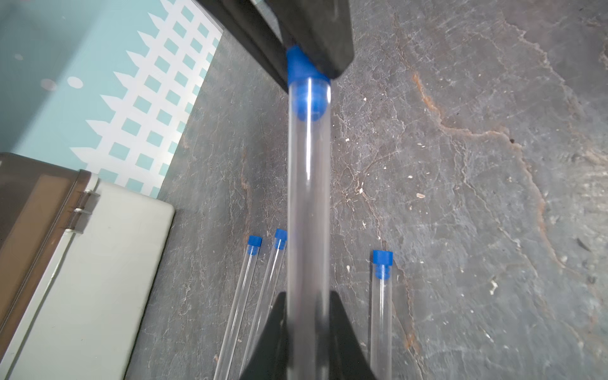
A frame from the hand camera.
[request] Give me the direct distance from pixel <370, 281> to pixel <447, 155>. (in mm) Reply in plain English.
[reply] It comes to 122 millimeters.
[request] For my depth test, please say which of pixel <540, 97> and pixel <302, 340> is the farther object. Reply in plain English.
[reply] Pixel <540, 97>.
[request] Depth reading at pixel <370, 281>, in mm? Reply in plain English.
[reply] Estimated at 182 millimeters.
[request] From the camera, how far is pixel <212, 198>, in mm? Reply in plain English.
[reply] It's about 361 millimeters away.
